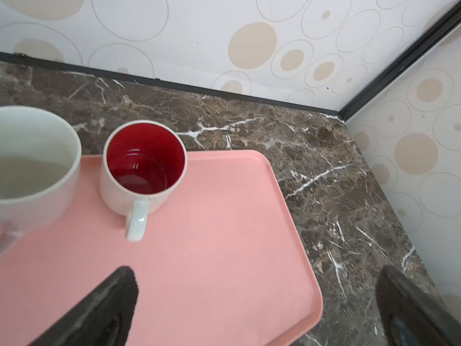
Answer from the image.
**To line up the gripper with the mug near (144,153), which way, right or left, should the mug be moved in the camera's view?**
right

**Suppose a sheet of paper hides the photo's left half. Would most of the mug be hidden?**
yes

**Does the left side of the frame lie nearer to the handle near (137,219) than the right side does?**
yes

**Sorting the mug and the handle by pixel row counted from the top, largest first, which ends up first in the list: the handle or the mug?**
the handle

